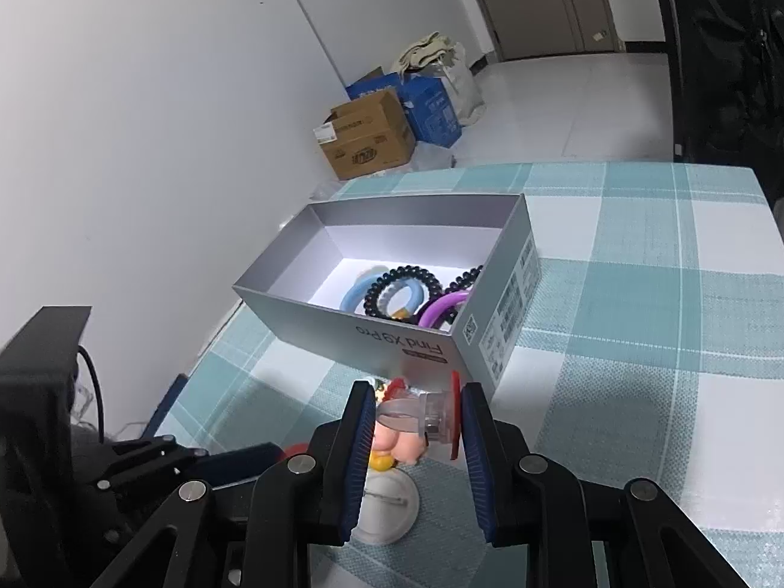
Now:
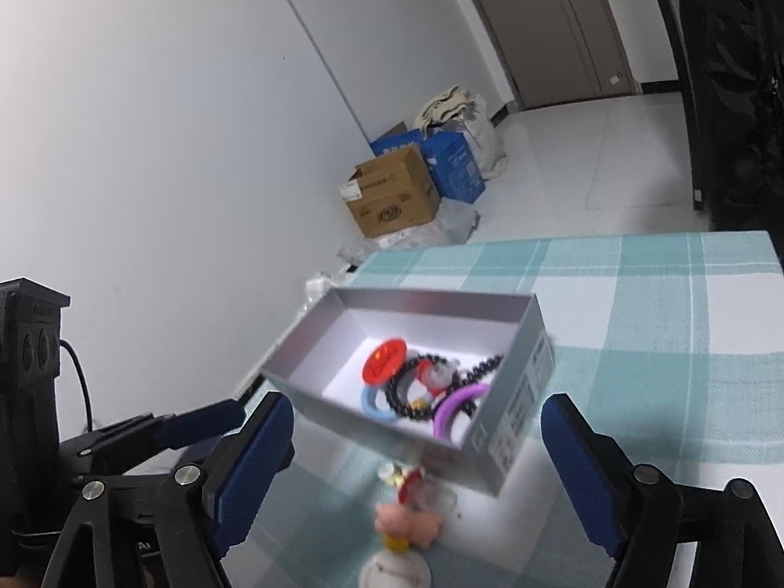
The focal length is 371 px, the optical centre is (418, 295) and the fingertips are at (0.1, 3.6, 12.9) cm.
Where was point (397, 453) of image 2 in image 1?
[379, 365]
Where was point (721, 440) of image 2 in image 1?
[718, 351]
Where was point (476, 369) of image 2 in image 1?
[459, 278]
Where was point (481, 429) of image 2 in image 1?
[472, 321]
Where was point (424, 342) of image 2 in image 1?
[404, 254]
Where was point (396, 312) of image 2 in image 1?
[376, 225]
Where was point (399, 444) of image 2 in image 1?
[380, 353]
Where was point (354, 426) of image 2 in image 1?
[333, 335]
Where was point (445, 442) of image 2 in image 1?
[434, 332]
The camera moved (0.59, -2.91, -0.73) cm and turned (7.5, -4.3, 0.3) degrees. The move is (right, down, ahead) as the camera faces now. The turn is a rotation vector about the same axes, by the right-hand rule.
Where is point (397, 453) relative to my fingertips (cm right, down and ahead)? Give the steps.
Same point in image 1: (379, 365)
Lens distortion: too large to triangulate
Depth ≈ 20.0 cm
Right of the camera ≈ -1.2 cm
Down from the camera ≈ 9.1 cm
Offset = (right, down, depth) − fingertips = (-1.2, 9.1, 20.0) − (0.1, 3.6, 12.9) = (-1.3, 5.5, 7.1) cm
Between the fingers? no
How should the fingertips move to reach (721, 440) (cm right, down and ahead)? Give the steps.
Same point in image 1: (718, 351)
Lens distortion: too large to triangulate
Depth ≈ 13.1 cm
Right of the camera ≈ 15.5 cm
Down from the camera ≈ 7.4 cm
Offset = (right, down, depth) − fingertips = (15.5, 7.4, 13.1) − (0.1, 3.6, 12.9) = (15.4, 3.8, 0.2) cm
Between the fingers? no
